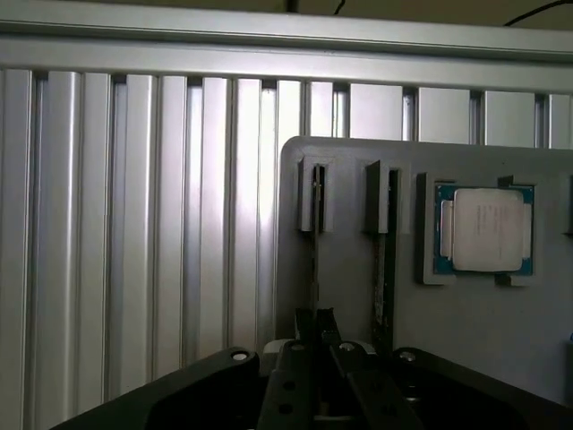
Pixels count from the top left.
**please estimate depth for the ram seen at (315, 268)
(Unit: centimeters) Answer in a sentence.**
In this image, the depth of the ram seen at (315, 268) is roughly 17.2 centimeters.

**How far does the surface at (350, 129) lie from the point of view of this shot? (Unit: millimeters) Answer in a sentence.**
In camera coordinates, the surface at (350, 129) has a depth of 195 millimeters.

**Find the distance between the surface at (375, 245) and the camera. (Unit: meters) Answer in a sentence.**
The z-distance from the camera to the surface at (375, 245) is 0.186 meters.

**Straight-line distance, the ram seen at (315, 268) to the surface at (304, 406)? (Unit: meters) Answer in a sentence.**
distance from the ram seen at (315, 268) to the surface at (304, 406) is roughly 0.097 meters

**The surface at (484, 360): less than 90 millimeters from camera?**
no

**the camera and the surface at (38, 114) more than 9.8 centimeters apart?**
yes

